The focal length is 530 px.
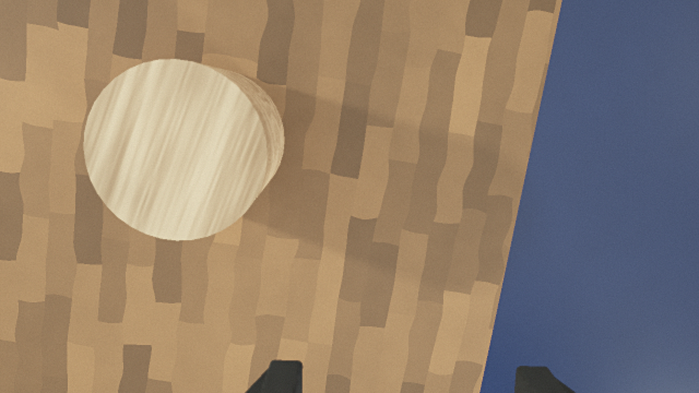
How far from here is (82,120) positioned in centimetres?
19.4

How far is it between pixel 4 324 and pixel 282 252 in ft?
0.367

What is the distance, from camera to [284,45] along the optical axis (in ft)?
0.626

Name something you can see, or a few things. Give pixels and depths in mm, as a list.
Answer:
- cylinder [181, 147]: 146 mm

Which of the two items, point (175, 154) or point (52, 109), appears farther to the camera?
point (52, 109)

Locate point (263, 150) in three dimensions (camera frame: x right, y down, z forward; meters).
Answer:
(-0.024, -0.013, 0.146)

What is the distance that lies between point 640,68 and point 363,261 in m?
0.126

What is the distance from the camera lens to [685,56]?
0.642 ft

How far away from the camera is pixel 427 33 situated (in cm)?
19.1

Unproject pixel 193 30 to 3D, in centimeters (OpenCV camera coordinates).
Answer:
(-5.5, -5.9, 18.9)

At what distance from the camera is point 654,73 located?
0.645 feet

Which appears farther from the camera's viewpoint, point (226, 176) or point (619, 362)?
point (619, 362)

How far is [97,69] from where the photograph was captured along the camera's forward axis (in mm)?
190

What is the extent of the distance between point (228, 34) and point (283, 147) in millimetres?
44

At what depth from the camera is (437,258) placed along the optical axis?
0.679 feet

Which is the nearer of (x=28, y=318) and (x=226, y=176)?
(x=226, y=176)

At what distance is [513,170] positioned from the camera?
0.201 m

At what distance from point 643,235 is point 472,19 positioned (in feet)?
0.352
